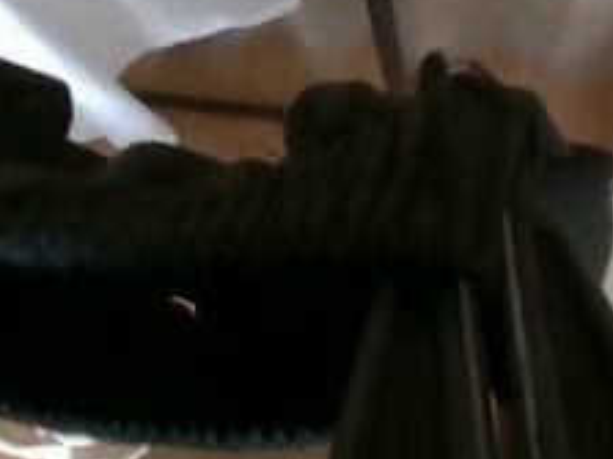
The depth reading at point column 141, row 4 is 1.0 m.
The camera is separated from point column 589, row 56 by 1.3 m.
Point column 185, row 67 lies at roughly 1.4 m from the camera.
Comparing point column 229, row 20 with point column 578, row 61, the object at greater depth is point column 578, row 61.
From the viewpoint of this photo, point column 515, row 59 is 1.3 m away.
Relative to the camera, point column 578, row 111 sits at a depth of 1.3 m.
